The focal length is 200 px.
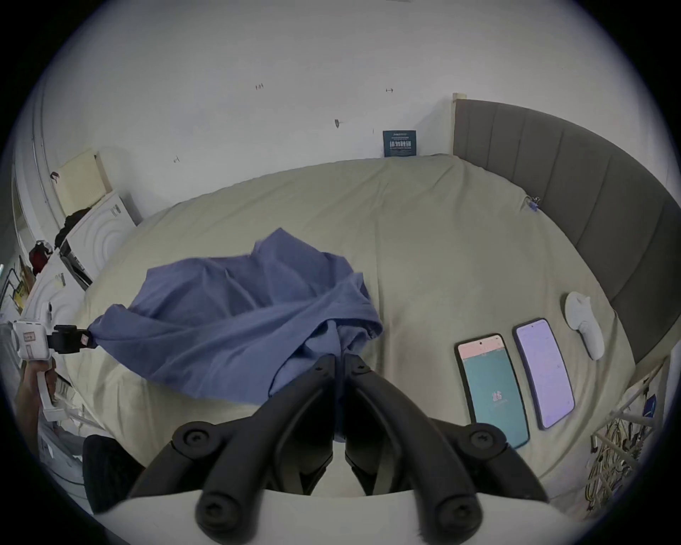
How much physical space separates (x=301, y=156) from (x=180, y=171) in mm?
797

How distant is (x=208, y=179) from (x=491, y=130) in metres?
1.433

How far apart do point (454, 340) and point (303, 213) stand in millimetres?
438

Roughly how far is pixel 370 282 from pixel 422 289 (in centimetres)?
8.3

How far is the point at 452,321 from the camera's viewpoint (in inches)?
9.80

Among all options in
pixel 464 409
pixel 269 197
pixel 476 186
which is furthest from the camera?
pixel 269 197

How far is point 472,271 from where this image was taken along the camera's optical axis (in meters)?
0.297

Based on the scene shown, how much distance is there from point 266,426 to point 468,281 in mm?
332

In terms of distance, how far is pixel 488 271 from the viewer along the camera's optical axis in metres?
0.289

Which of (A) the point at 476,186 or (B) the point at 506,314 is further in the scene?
(A) the point at 476,186

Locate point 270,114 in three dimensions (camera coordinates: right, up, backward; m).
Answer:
(-0.349, 0.783, -0.754)

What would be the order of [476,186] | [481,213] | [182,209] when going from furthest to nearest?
[182,209]
[476,186]
[481,213]

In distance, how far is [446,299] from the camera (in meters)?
0.273

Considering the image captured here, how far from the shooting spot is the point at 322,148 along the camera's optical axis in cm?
90.5

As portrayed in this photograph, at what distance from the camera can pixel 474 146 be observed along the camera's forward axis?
60.6 centimetres

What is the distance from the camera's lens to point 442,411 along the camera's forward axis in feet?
0.575

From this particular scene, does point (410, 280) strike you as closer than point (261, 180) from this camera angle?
Yes

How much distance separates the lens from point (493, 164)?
1.705 feet

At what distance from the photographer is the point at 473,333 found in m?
0.230

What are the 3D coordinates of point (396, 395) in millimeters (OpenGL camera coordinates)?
(22, -49, -68)

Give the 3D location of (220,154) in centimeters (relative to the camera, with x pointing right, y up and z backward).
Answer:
(-67.3, 66.2, -86.6)

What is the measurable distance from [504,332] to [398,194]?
41.4 cm

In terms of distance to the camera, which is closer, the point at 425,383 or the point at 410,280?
the point at 425,383
